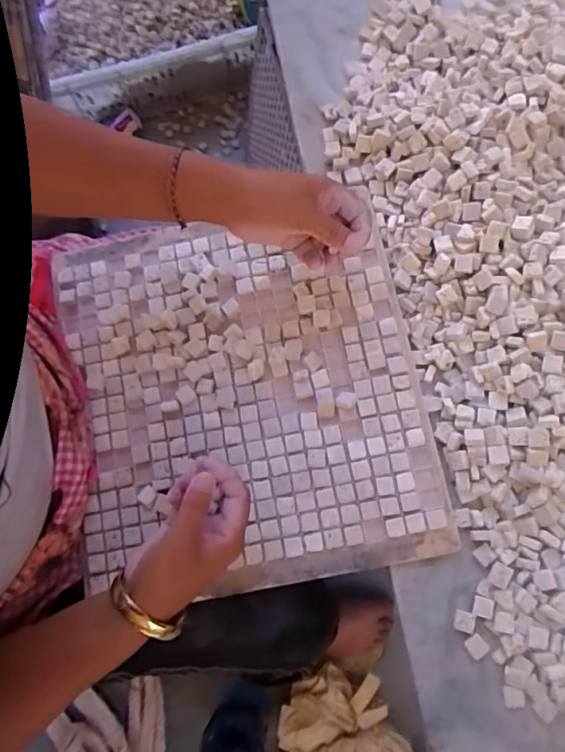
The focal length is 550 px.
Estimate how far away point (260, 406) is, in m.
0.487
